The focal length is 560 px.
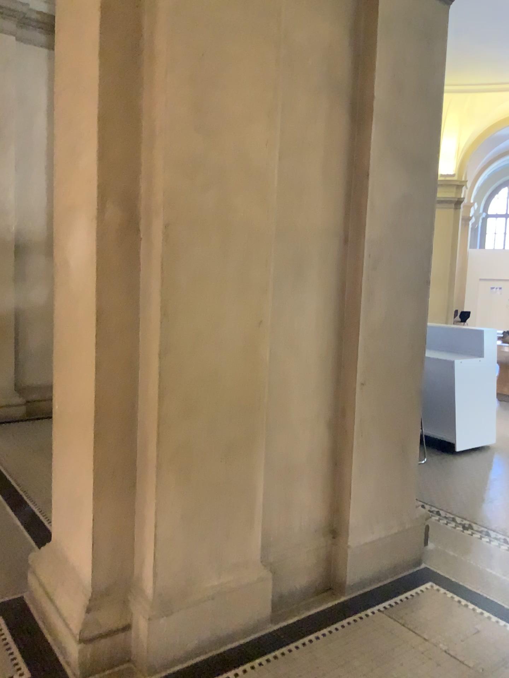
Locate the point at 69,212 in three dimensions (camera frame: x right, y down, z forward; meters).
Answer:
(-0.78, -0.50, 2.37)

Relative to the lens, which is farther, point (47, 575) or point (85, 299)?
point (47, 575)

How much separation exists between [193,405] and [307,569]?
116cm

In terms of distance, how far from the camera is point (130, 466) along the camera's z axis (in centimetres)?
229

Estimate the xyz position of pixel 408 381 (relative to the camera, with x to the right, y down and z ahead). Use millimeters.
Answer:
(829, 267, 3023)

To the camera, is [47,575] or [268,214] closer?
[268,214]

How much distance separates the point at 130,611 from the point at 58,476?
686mm

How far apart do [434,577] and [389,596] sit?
14.2 inches

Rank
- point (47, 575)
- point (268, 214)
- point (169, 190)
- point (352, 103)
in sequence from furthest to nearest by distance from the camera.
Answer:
1. point (352, 103)
2. point (47, 575)
3. point (268, 214)
4. point (169, 190)

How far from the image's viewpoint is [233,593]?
2.41m

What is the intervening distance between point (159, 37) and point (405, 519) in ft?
8.68

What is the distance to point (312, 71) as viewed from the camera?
2.56 m

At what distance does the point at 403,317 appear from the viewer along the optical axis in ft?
9.66

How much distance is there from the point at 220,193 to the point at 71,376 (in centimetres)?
100

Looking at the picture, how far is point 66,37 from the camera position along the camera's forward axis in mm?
2268

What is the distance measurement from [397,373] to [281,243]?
0.97m

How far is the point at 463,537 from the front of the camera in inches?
141

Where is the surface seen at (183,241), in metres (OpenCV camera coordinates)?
(-0.27, -0.34, 2.15)

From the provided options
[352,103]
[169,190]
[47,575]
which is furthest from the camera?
[352,103]

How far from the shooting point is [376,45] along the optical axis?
269cm

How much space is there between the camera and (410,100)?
2822 millimetres

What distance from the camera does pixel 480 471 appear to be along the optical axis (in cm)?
478
